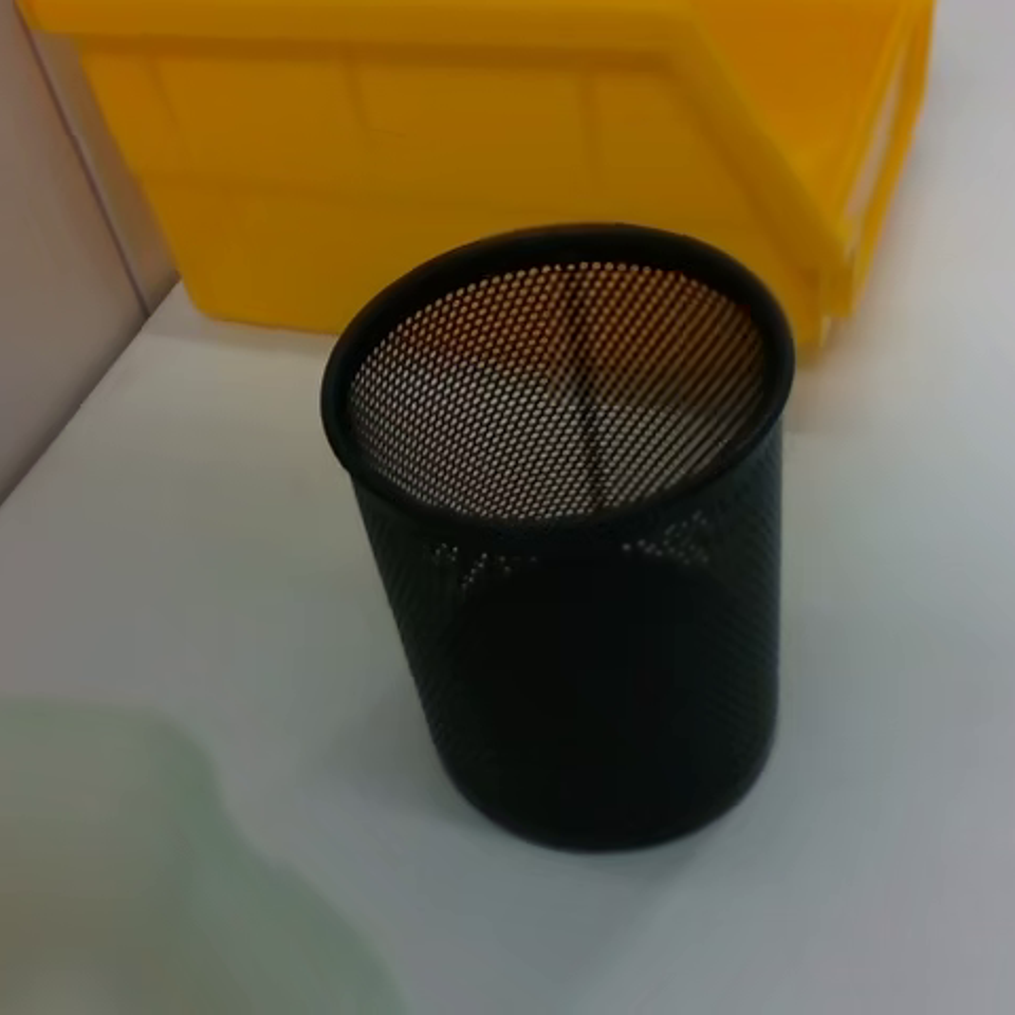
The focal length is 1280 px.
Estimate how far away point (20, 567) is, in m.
0.370
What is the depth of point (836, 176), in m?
0.319
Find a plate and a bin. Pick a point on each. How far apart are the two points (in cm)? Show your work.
Plate: pixel (13, 868), depth ≈ 26.2 cm
Bin: pixel (476, 149), depth ≈ 32.6 cm
Difference in the image plane ≈ 19.0 cm
Depth difference = 32.6 − 26.2 = 6.4 cm
Straight-line distance = √(difference in the image plane² + depth difference²) = √(19.0² + 6.4²) = 20.0 cm
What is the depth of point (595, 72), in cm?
29.4
